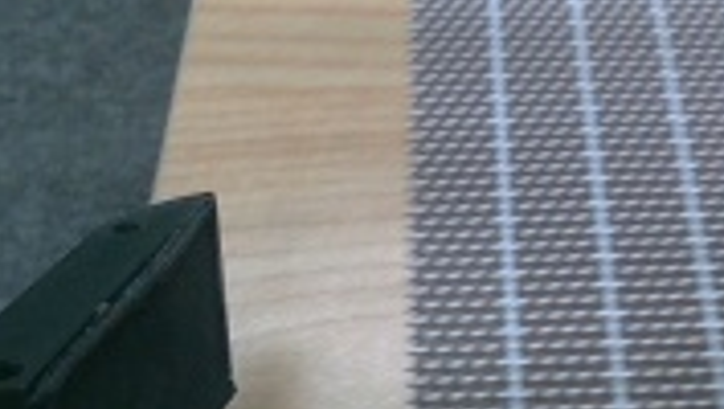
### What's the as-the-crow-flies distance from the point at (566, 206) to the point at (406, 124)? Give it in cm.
roughly 2.6 centimeters

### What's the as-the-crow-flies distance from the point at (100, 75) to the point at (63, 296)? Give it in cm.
roughly 90.7 centimeters

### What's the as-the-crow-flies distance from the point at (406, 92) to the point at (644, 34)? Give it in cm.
roughly 3.7 centimeters

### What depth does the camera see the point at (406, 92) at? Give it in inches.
Close to 5.2 inches.

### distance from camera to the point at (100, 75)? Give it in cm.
94.3 centimeters.

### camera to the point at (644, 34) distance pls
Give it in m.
0.131 meters from the camera.

